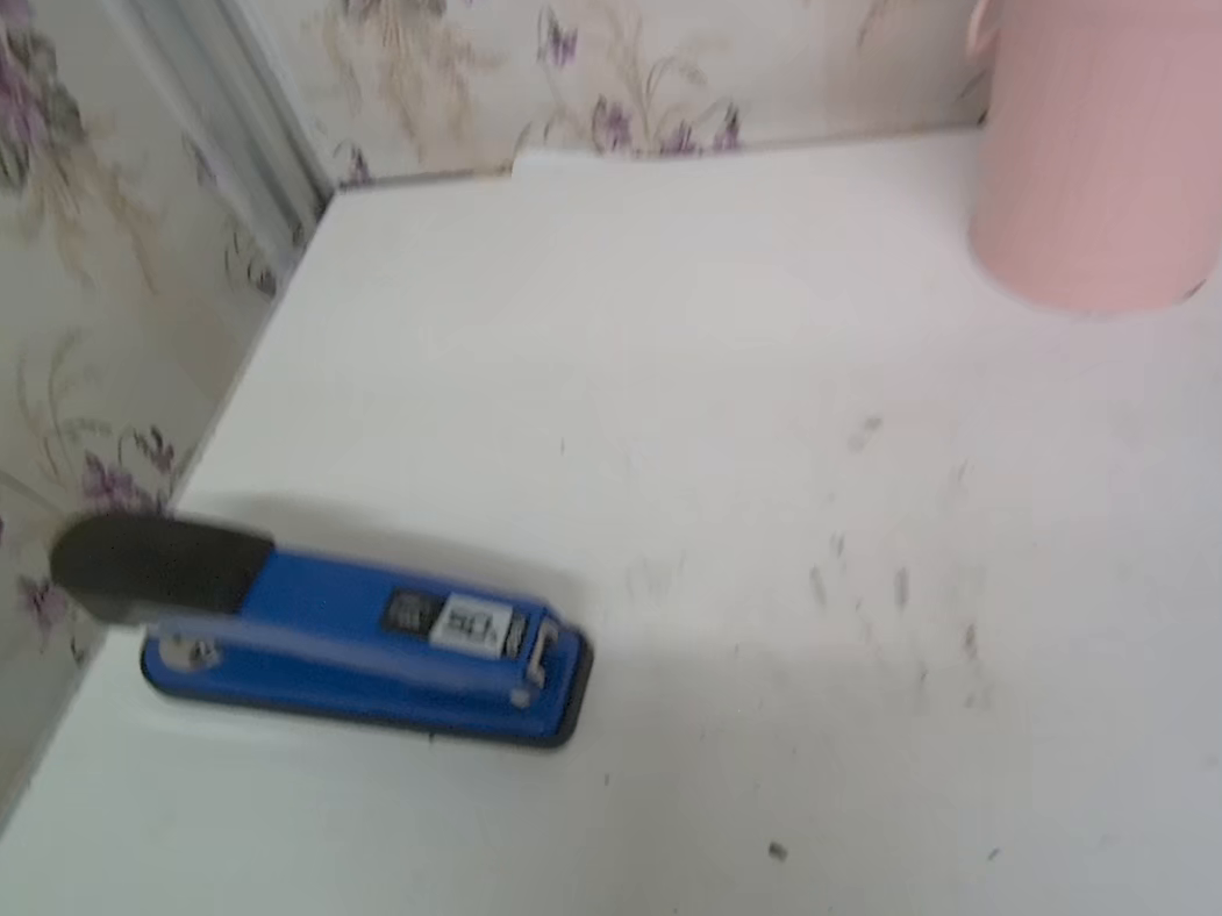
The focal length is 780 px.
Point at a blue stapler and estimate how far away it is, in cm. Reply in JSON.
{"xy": [356, 637], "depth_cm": 21.1}
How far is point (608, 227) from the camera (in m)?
0.387
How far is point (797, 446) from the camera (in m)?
0.282
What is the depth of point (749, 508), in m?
0.271
